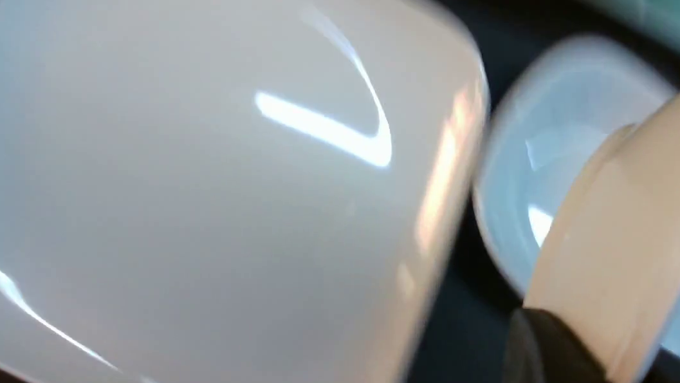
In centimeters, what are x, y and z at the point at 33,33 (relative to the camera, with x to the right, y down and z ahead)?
(-15.0, -7.7, 29.1)

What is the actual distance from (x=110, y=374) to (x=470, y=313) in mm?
191

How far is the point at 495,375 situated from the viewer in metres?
0.323

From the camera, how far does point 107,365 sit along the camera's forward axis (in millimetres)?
289

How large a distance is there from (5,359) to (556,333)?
0.880 ft

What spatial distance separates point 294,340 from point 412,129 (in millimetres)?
134

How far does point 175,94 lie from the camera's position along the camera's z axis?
1.018ft

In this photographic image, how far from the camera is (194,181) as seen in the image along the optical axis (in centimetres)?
30.9

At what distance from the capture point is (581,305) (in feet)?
0.341

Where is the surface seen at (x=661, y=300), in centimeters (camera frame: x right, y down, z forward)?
(4.6, 1.6, 8.4)

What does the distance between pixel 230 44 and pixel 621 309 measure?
0.869ft

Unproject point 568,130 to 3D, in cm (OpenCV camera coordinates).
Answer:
(13.4, -3.5, 34.2)

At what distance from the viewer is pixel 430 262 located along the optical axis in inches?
12.84

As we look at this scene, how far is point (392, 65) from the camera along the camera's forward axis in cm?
32.9

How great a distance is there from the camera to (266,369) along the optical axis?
30.6 cm

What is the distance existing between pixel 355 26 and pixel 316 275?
13.9cm

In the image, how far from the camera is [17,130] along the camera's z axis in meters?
0.288

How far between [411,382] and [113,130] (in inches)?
8.12
